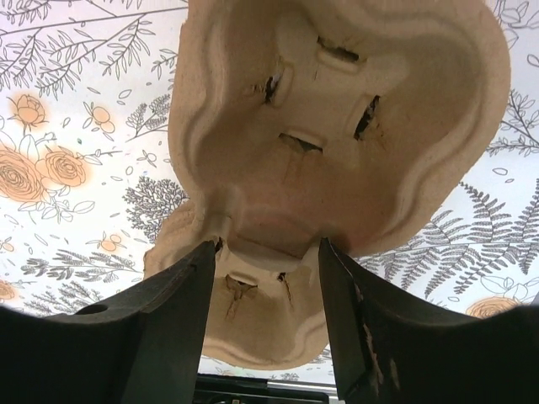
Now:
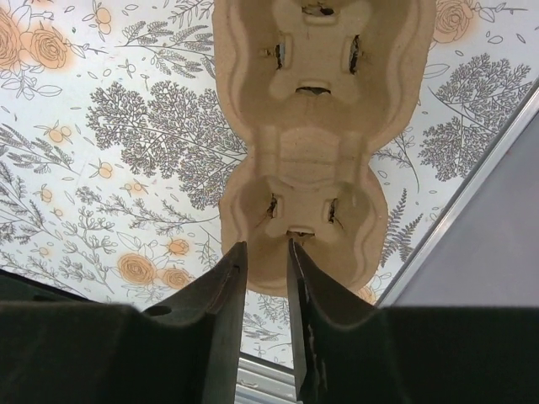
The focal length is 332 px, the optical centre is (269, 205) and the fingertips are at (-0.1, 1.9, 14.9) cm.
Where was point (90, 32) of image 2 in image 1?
[96, 137]
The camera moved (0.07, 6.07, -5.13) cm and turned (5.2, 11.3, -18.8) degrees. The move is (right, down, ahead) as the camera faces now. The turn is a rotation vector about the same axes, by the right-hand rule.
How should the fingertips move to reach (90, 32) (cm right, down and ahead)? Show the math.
In image 1: (96, 137)
Lens distortion: small
With the camera's turn undone = (96, 137) rotated by (-5.2, -11.3, 18.8) degrees = (40, 93)
Shift in y = 93 − 32 = 61 px
Pixels from centre = 93 − 205 = -112 px
Depth = (focal length × move down − pixels from centre × move ahead) / shift = (332 × 6.07 − (-112) × (-5.13)) / 61 = (2015.24 − 574.56) / 61 = 1440.68 / 61 = 23.6 cm
Right of the camera ≈ -12.9 cm
Down from the camera ≈ -12.5 cm
From the fingertips = (right, down, depth) − fingertips = (-12.9, -12.5, 23.6) − (-0.1, 1.9, 14.9) = (-12.8, -14.4, 8.7) cm
Would closing now pinch that exact spot? no
